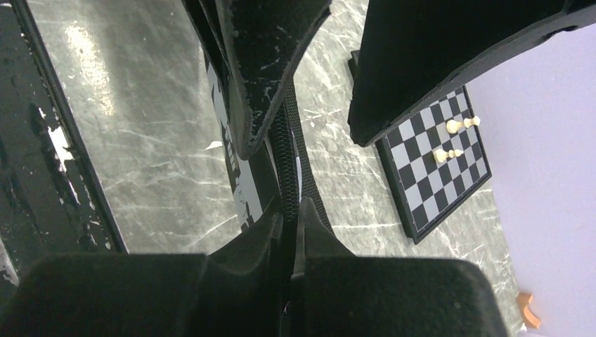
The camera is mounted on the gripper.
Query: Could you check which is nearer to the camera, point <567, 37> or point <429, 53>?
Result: point <429, 53>
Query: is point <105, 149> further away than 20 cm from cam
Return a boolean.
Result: true
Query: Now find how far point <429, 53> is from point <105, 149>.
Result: 28.4 cm
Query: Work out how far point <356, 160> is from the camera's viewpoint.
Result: 45.8 cm
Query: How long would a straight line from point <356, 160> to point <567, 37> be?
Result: 44.7 cm
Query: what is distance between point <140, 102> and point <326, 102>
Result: 24.0 cm
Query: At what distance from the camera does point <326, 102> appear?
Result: 43.7 cm
